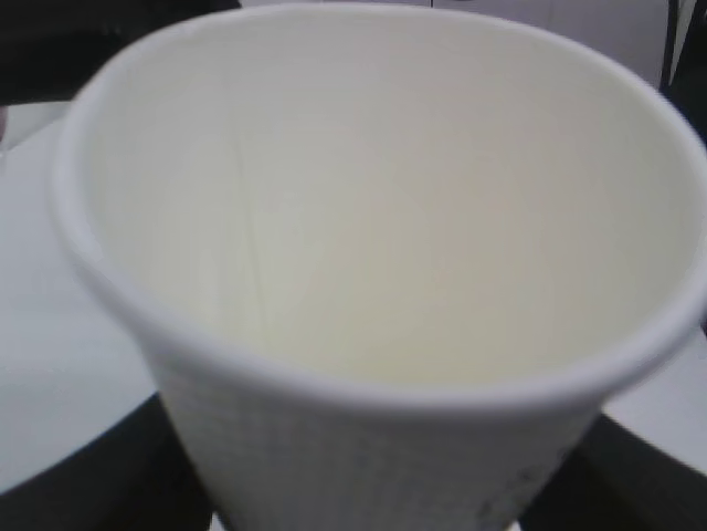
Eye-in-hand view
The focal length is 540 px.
**please estimate depth for the surface at (687, 367)**
Relative to the camera, the surface at (687, 367) sits at a depth of 30.3 centimetres.

**Need depth of the surface at (31, 248) from the camera.**
The distance between the camera and the surface at (31, 248) comes out to 42.4 centimetres.

**the depth at the surface at (23, 429)?**
From where the picture was taken, the surface at (23, 429) is about 28.4 centimetres away.

**Which is closer to the camera if you compare the surface at (639, 416) and the surface at (43, 312)?**
Comparing the surface at (639, 416) with the surface at (43, 312), the nearer to the camera is the surface at (639, 416).

**Where along the depth axis is the surface at (35, 356), counting from the camera?**
The camera sees the surface at (35, 356) at a depth of 32.8 centimetres.

**If I'm looking through this camera, how far away is the surface at (37, 189)?**
The z-distance from the camera to the surface at (37, 189) is 50.2 centimetres.

